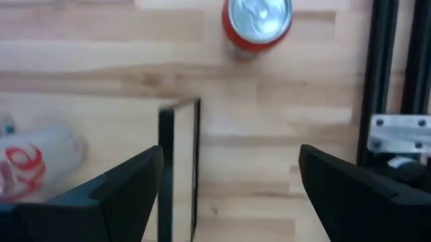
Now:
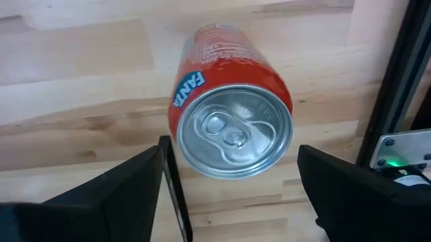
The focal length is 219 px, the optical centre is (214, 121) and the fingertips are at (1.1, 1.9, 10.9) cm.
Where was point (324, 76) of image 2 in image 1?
[321, 64]
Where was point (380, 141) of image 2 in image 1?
[371, 121]
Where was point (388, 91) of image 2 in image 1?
[369, 78]
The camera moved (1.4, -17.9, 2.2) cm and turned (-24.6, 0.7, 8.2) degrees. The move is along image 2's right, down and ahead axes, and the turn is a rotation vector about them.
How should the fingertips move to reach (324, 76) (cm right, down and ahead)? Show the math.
In image 1: (321, 64)
Lens distortion: small
With the camera's turn undone = (321, 64) rotated by (24.6, -0.7, -8.2) degrees = (326, -77)
Shift in y = -77 - 76 = -153 px
Pixels from centre = -77 - 121 = -198 px
Depth = (focal length * move down - pixels from centre * move ahead) / shift = (219 * (-17.9) - (-198) * 2.2) / (-153) = (-3920.1 - (-435.6)) / (-153) = -3484.5 / (-153) = 22.8 cm
Right of the camera = (x - centre x) * depth / focal length = (324 - 214) * 22.8 / 219 = 11.5 cm
Down from the camera = (y - centre y) * depth / focal length = (76 - 121) * 22.8 / 219 = -4.7 cm
From the fingertips = (right, down, depth) - fingertips = (11.5, -4.7, 22.8) - (1.1, 1.9, 10.9) = (10.4, -6.6, 11.9) cm
Between the fingers? no
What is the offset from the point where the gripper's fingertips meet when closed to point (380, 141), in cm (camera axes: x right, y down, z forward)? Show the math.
In image 1: (371, 121)
Lens distortion: small
With the camera's turn undone = (371, 121) rotated by (24.6, -0.7, -8.2) degrees = (377, -5)
Shift in y = -5 - 141 = -146 px
Pixels from centre = -5 - 121 = -126 px
Depth = (focal length * move down - pixels from centre * move ahead) / shift = (219 * (-17.9) - (-126) * 2.2) / (-146) = (-3920.1 - (-277.2)) / (-146) = -3642.9 / (-146) = 25.0 cm
Right of the camera = (x - centre x) * depth / focal length = (380 - 214) * 25.0 / 219 = 18.9 cm
Down from the camera = (y - centre y) * depth / focal length = (141 - 121) * 25.0 / 219 = 2.3 cm
From the fingertips = (right, down, depth) - fingertips = (18.9, 2.3, 25.0) - (1.1, 1.9, 10.9) = (17.8, 0.4, 14.1) cm
Between the fingers? no
